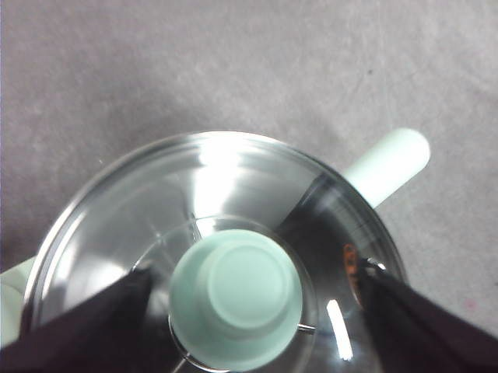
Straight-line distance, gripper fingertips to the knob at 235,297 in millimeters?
18 millimeters
